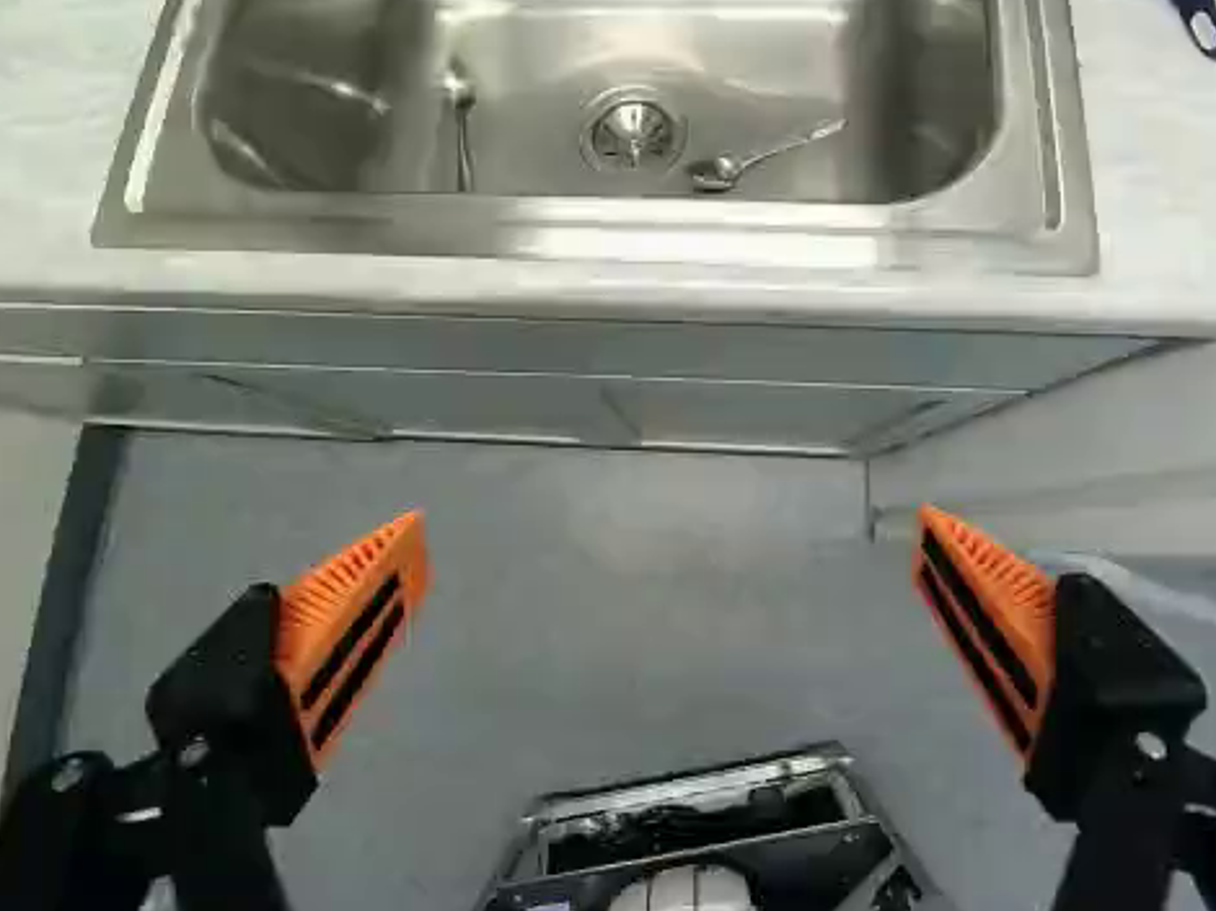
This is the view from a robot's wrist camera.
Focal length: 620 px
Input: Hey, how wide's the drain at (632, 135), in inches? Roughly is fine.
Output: 4
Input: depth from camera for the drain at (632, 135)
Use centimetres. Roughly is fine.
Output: 65
